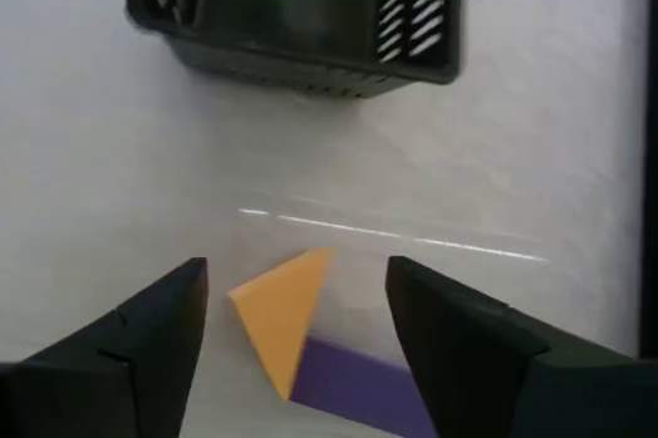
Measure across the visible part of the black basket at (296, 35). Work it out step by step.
Physical size ≈ 10.0 cm
Opposite edges: (168, 42), (461, 42)
Apparent size = 461 - 168 = 293 px
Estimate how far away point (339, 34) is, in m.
0.189
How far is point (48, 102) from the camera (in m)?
0.179
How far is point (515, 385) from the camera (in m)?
0.062
